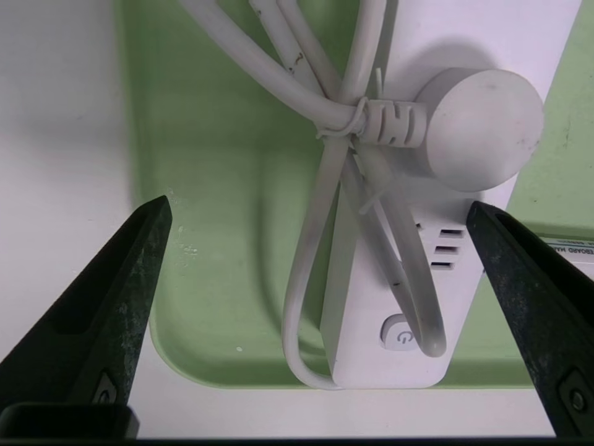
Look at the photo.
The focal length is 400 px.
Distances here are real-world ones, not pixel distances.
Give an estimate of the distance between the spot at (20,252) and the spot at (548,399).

0.182 metres

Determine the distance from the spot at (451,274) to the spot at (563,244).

0.061 metres

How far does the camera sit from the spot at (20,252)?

0.157 metres

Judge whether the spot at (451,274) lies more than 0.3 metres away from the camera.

No

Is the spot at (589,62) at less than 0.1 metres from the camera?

No

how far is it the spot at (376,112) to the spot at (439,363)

0.111 metres

